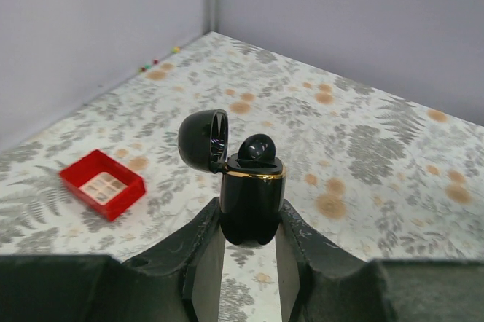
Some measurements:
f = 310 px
Prompt: What's the actual width across the shallow red plastic tray?
Response: roughly 73 mm

Prompt: The flowered worktop and the glossy black charging case: which one is nearer to the camera?
Response: the glossy black charging case

